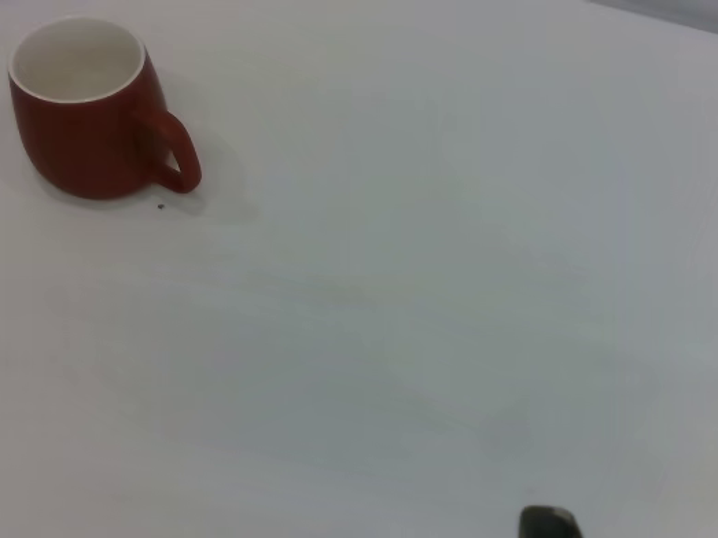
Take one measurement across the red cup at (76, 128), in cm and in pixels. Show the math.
Real span ≈ 9.4 cm
Edges: (27, 153), (160, 87)
Apparent span = sqrt((160 - 27)^2 + (153 - 87)^2) = 148 px
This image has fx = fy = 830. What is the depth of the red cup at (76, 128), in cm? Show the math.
Distance from the camera = focal length * real span / apparent span = 830 * 9.4 / 148 = 52.7 cm
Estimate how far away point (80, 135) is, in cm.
51.2
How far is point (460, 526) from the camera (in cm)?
47.5
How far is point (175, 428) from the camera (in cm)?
49.0
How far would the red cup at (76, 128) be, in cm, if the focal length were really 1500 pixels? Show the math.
Distance from the camera = focal length * real span / apparent span = 1500 * 9.4 / 148 = 95.3 cm
